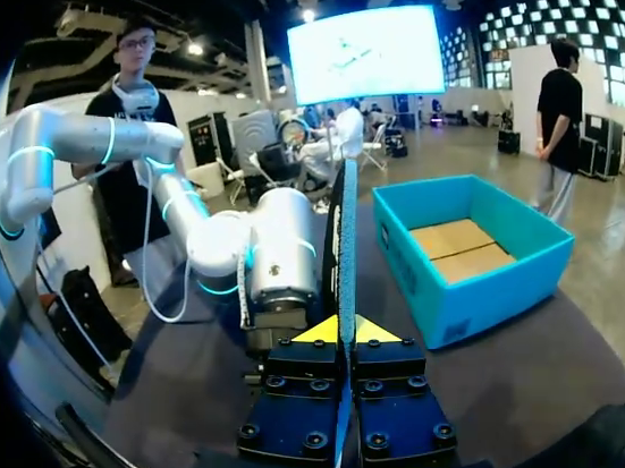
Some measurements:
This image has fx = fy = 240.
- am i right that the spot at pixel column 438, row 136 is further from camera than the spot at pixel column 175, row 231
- yes
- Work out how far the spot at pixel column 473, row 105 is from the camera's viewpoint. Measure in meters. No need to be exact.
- 4.9 m
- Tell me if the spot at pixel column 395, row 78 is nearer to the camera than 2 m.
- yes
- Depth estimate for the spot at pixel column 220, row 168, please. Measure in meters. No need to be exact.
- 4.4 m
